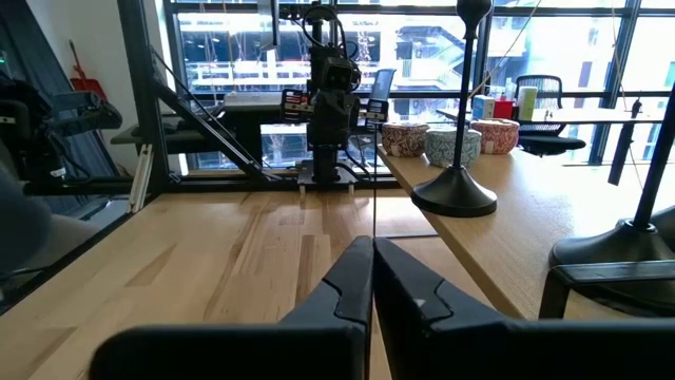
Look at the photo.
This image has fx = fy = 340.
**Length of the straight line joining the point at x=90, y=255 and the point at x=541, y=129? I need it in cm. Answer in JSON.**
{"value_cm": 331.4}

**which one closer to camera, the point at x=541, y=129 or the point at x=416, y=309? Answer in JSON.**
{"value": "point at x=416, y=309"}

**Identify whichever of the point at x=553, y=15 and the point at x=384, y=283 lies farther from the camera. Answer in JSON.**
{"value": "point at x=553, y=15"}

